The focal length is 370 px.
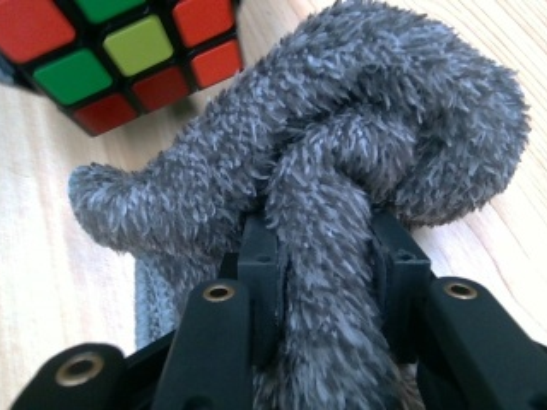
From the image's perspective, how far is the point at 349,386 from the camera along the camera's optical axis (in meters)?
0.063

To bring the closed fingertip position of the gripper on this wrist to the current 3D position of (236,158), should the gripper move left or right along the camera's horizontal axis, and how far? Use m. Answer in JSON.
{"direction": "left", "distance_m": 0.021}

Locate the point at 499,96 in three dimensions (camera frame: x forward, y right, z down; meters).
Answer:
(0.080, 0.050, -0.024)

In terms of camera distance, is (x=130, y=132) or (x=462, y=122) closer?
(x=462, y=122)

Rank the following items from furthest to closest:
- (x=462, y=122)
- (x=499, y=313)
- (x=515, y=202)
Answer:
(x=515, y=202) > (x=462, y=122) > (x=499, y=313)

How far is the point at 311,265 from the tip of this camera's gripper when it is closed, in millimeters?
39

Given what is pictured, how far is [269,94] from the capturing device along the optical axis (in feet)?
0.275

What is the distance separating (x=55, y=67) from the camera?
9.4 centimetres

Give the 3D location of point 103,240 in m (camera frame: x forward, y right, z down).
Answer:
(0.092, -0.041, 0.009)

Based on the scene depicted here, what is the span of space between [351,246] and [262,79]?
4.3 cm

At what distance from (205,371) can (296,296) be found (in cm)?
2.6

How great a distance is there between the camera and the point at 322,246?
7.5cm

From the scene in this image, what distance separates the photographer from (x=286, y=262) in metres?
0.077

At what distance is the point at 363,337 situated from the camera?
6.7 centimetres

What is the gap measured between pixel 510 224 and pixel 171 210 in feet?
0.410

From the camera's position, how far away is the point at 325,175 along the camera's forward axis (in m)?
0.082

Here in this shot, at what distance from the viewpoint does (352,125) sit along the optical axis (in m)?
0.082

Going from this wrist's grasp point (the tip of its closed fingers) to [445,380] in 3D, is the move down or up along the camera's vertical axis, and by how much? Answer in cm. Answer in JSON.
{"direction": "down", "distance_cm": 2.2}

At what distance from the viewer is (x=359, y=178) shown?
0.084 meters

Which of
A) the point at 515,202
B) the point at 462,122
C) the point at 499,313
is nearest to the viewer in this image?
the point at 499,313

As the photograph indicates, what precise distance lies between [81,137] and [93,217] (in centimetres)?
7.6

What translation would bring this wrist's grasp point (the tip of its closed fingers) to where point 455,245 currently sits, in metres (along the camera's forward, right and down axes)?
(0.023, 0.055, 0.008)

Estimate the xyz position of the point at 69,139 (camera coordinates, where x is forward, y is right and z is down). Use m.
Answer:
(0.149, -0.081, -0.026)

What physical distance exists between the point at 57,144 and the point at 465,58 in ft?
0.473

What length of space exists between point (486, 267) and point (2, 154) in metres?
0.187

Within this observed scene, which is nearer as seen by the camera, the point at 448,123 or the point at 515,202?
the point at 448,123
